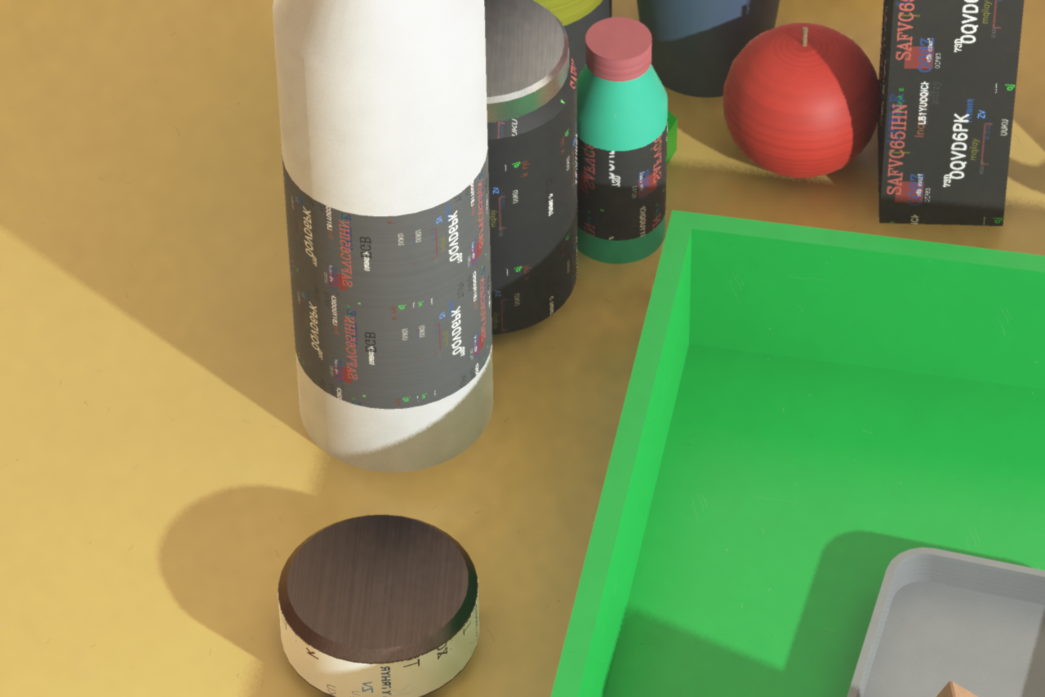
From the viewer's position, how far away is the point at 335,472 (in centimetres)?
186.6

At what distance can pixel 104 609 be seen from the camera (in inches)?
71.20

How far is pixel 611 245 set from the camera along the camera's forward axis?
195.2 centimetres

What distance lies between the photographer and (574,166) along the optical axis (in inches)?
74.40

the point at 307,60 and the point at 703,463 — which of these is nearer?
the point at 307,60

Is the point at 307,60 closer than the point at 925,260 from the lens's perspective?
Yes

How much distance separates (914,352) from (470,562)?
24.6 cm

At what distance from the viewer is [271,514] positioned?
6.061ft

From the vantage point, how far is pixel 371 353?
5.952 ft

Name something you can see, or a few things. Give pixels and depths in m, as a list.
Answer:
- bottle (620,145): 1.909 m

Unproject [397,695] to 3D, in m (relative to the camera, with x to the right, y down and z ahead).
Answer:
(-0.052, 0.146, 1.760)

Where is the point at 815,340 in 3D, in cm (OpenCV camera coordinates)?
(13.3, -0.4, 190.0)

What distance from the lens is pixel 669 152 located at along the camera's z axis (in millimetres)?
2007

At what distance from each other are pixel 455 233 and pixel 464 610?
0.526ft

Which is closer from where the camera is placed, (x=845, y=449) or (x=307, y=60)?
(x=307, y=60)

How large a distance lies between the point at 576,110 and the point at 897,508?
0.238 m

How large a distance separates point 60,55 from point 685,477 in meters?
0.422

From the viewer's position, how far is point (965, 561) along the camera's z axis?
5.878 feet
